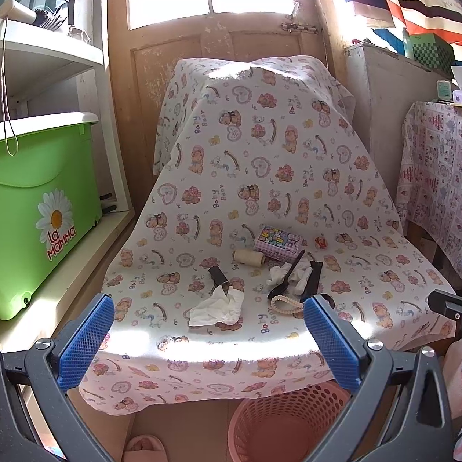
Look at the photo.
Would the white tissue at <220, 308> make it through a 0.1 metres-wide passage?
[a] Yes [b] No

a

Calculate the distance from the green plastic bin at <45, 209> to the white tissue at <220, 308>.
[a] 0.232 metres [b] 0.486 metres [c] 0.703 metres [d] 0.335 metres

d

